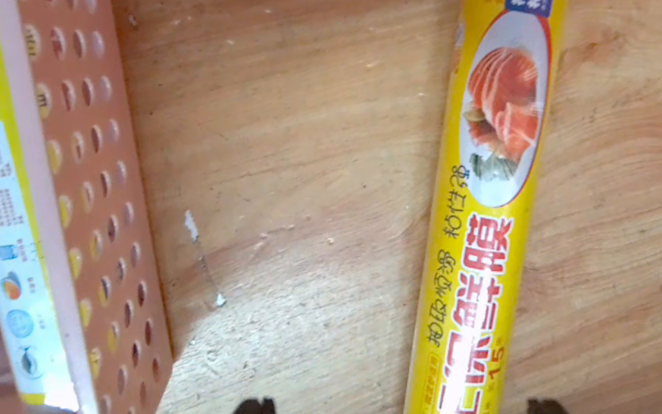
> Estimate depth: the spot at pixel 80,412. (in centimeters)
Somewhere near 16.2cm.
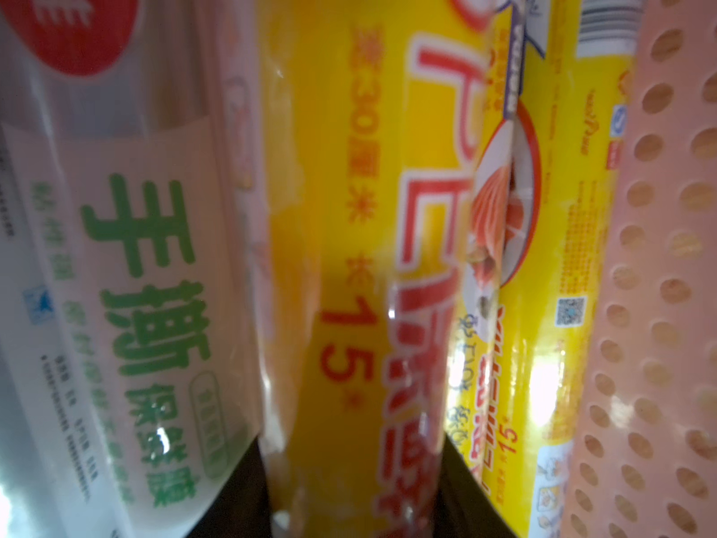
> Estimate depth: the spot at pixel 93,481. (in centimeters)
Somewhere near 8.2cm.
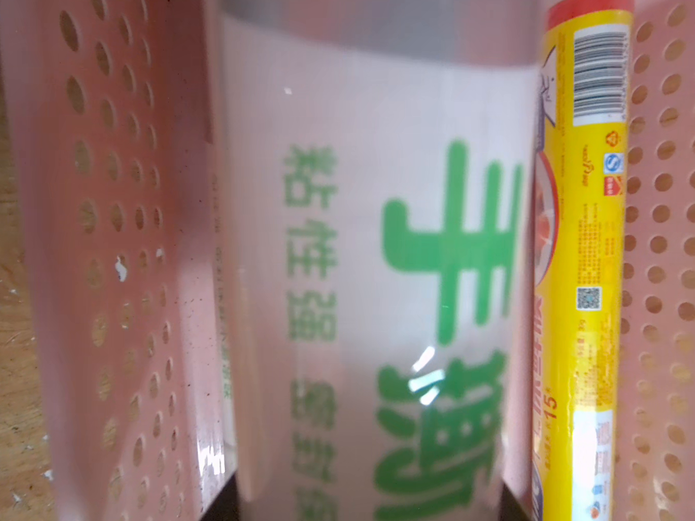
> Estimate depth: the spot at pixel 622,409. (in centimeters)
Somewhere near 18.3cm.
